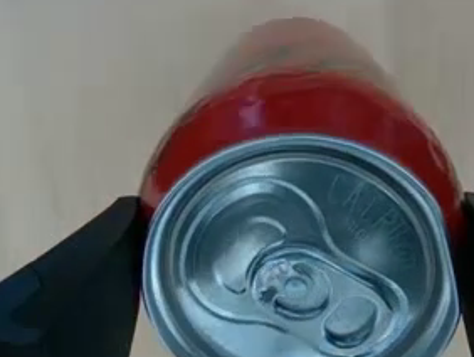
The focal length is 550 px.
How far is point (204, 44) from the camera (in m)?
0.25
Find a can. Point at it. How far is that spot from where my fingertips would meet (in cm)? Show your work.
Where the fingertips would meet: at (267, 221), depth ≈ 11.0 cm
Can: at (303, 192), depth ≈ 9.0 cm
Ahead = object depth − fingertip depth = 9.0 − 11.0 = -2.0 cm
Right of the fingertips ≈ 0.4 cm
Down from the fingertips ≈ -0.8 cm
Straight-line distance = √(ahead² + right² + down²) = √((-2.0)² + 0.4² + (-0.8)²) = 2.2 cm
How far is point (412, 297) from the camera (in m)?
0.09
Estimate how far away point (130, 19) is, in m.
0.25
